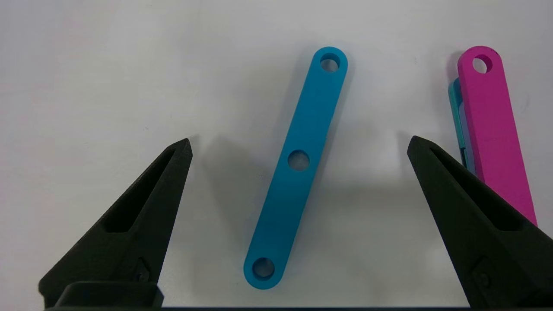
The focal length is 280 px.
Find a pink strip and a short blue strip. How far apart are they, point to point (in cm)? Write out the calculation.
Pink strip: pixel (492, 130), depth ≈ 12.9 cm
Short blue strip: pixel (297, 166), depth ≈ 13.6 cm
Difference across the image ≈ 9.2 cm
Depth difference = 13.6 − 12.9 = 0.7 cm
Distance = √(difference across the image² + depth difference²) = √(9.2² + 0.7²) = 9.2 cm
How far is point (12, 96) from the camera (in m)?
0.144
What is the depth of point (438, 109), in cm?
14.5
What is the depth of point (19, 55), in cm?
14.8
